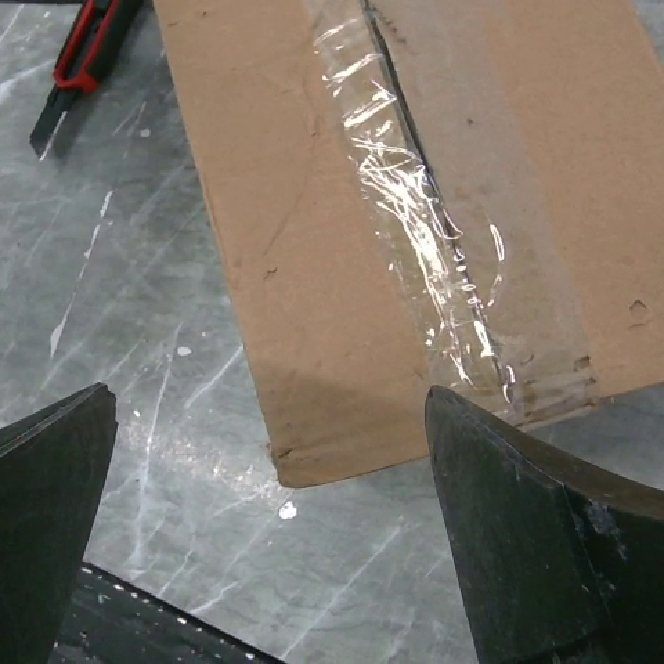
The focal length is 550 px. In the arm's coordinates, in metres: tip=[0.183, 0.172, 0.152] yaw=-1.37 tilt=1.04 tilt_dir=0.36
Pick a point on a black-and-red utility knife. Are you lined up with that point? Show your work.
Black-and-red utility knife: pixel (101, 26)
Going straight down, the gripper lands at: (306, 398)
Gap right in the picture ≈ -0.153 m
Gap up in the picture ≈ 0.235 m
Picture right, in the arm's axes = (cos(yaw), sin(yaw)) = (cos(-1.37), sin(-1.37)) = (0.199, -0.980)
Picture up, in the arm's axes = (-sin(yaw), cos(yaw)) = (0.980, 0.199)
Move = gap right * picture right + gap up * picture up = -0.153 * (0.199, -0.980) + 0.235 * (0.980, 0.199) = (0.200, 0.197) m
Target = tip + move = (0.183, 0.172) + (0.200, 0.197) = (0.383, 0.369) m
Distance to move = sqrt(0.200^2 + 0.197^2) = 0.281 m
Lined up (within 0.02 m)? 0.281 >= 0.02, so no
